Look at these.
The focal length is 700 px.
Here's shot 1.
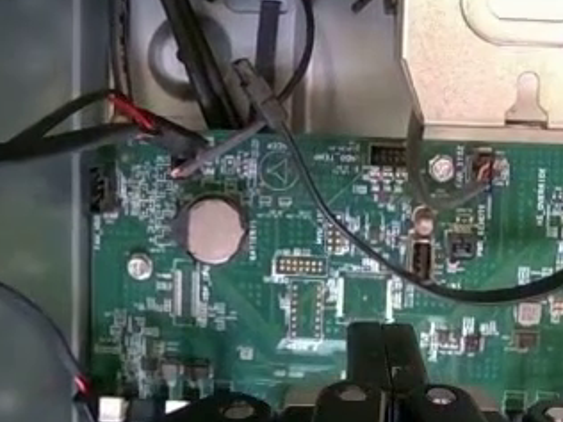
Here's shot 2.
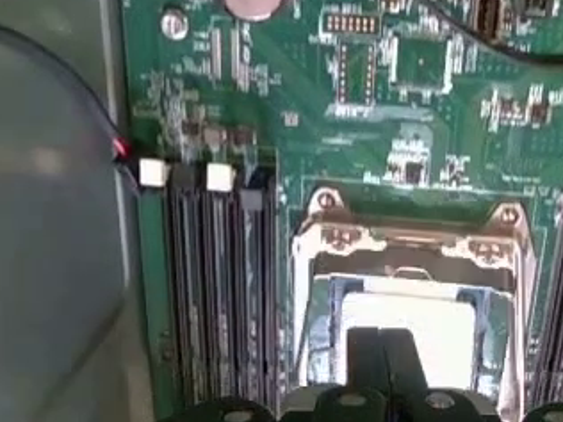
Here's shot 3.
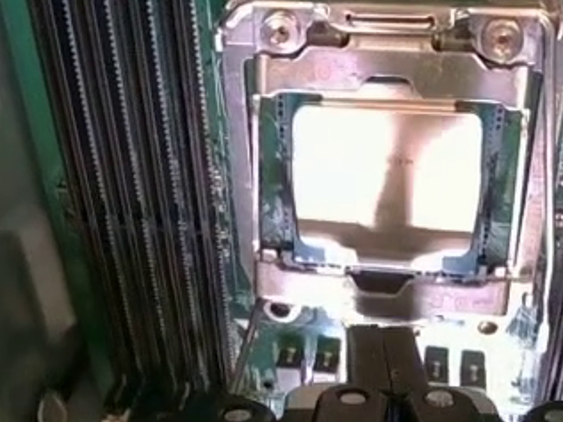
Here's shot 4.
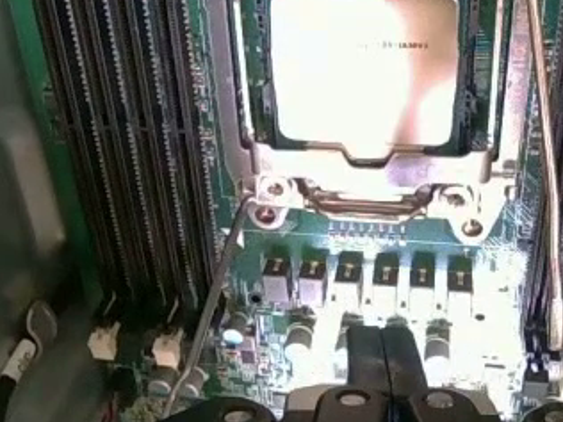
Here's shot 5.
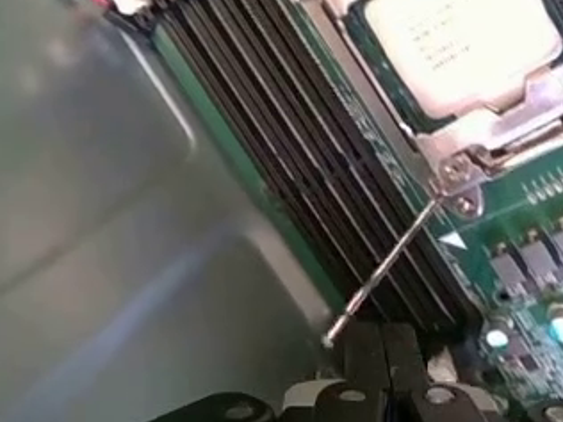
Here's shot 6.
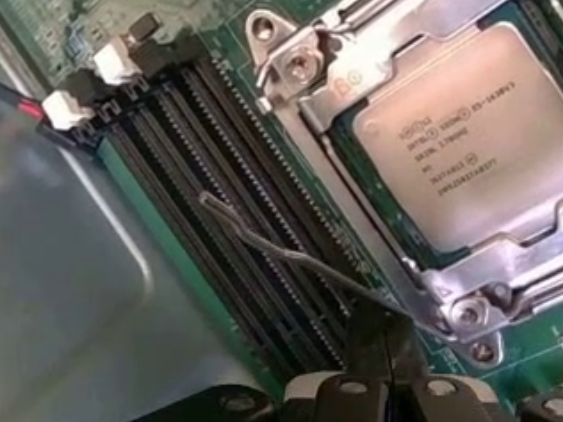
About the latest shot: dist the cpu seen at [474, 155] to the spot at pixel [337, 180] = 0.035 meters
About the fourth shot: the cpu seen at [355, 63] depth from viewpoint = 0.160 meters
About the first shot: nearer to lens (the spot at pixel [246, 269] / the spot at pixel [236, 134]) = the spot at pixel [236, 134]
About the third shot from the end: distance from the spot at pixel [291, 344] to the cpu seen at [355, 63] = 0.094 meters
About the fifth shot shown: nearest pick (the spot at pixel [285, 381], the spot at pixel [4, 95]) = the spot at pixel [4, 95]
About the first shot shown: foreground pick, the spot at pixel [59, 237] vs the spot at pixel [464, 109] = the spot at pixel [464, 109]
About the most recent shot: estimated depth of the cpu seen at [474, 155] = 0.149 meters
